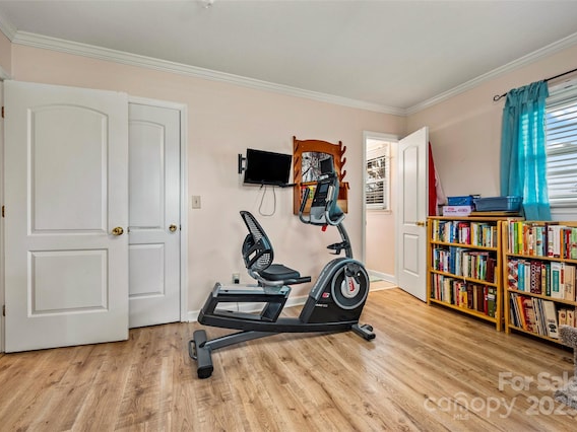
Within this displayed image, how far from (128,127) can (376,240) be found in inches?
151

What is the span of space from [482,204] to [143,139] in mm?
3317

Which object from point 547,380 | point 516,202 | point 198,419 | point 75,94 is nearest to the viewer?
point 198,419

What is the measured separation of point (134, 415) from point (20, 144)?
2087 millimetres

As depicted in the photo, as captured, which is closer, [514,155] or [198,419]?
[198,419]

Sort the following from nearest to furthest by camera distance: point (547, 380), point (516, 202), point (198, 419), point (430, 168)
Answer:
point (198, 419) → point (547, 380) → point (516, 202) → point (430, 168)

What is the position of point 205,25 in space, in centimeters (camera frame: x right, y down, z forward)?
(-65, -148, 215)

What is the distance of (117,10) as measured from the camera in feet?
6.42

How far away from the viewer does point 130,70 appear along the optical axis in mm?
2531

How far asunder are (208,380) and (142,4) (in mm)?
2585

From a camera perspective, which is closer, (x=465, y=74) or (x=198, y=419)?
(x=198, y=419)

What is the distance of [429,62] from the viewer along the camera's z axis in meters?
2.75

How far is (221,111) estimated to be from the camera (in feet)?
9.44

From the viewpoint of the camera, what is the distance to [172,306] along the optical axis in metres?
2.68

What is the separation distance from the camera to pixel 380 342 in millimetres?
2330

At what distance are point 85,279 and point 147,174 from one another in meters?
1.03

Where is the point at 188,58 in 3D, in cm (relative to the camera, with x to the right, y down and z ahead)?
(-94, -148, 257)

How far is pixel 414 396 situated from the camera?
1648mm

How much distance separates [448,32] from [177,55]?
232 centimetres

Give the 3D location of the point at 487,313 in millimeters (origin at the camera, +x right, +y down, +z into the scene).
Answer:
(1861, 923, 2697)

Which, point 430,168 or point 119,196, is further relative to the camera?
point 430,168

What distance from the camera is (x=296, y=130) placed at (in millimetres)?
3256

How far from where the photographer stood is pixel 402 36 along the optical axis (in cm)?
232
